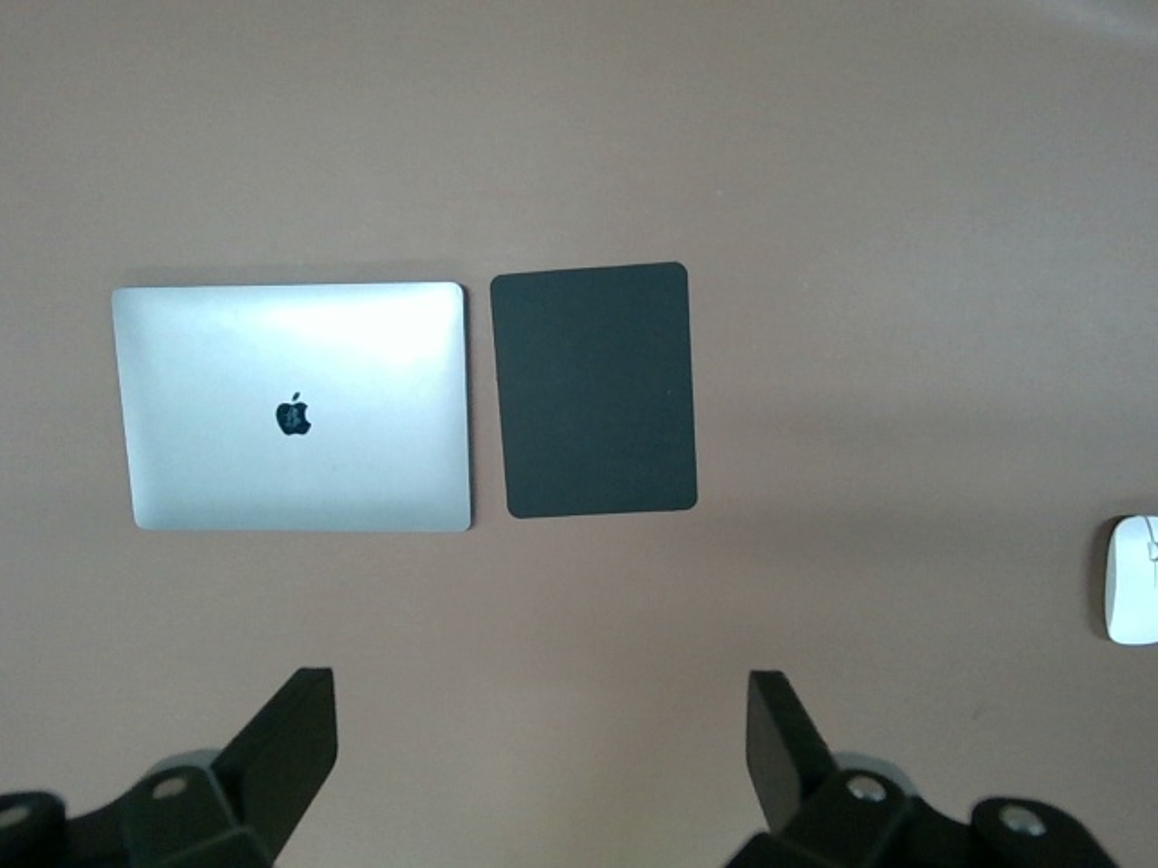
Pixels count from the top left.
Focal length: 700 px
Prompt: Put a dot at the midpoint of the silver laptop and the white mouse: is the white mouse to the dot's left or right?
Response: right

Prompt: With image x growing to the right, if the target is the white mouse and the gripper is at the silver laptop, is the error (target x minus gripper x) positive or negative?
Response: positive

